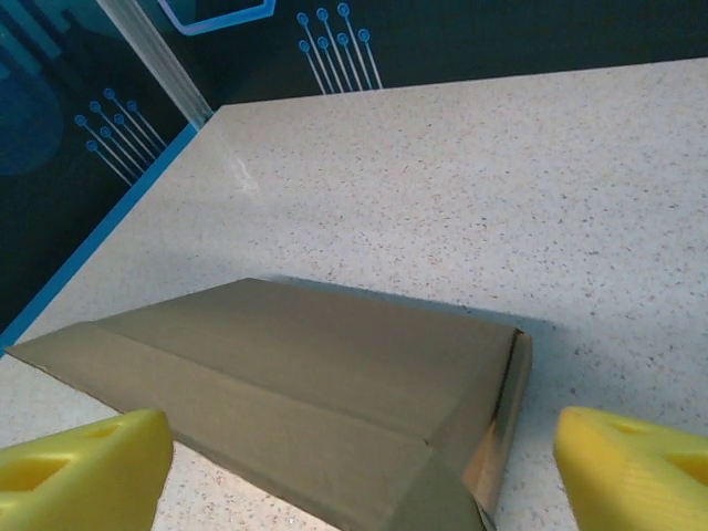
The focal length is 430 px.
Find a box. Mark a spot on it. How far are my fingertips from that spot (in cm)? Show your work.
Where the fingertips would meet: pixel (362, 430), depth ≈ 9.3 cm
Box: pixel (299, 387), depth ≈ 22.1 cm
Ahead = object depth − fingertip depth = 22.1 − 9.3 = 12.8 cm
Right of the fingertips ≈ -3.0 cm
Down from the fingertips ≈ 2.6 cm
Distance = √(ahead² + right² + down²) = √(12.8² + (-3.0)² + 2.6²) = 13.4 cm
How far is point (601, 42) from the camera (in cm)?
49.4
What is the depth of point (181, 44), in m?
0.78
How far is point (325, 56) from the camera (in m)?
0.67
